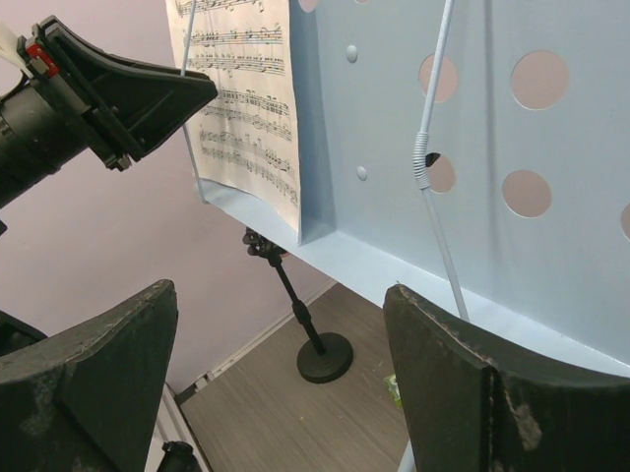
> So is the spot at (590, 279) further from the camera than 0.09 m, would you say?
yep
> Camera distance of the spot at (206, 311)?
approximately 0.904 m
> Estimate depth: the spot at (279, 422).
approximately 0.733 m
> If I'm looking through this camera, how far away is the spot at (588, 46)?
approximately 0.143 m
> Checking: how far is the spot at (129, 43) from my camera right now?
approximately 0.673 m
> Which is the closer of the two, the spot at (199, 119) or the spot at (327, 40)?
the spot at (327, 40)
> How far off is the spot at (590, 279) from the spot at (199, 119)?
approximately 0.324 m
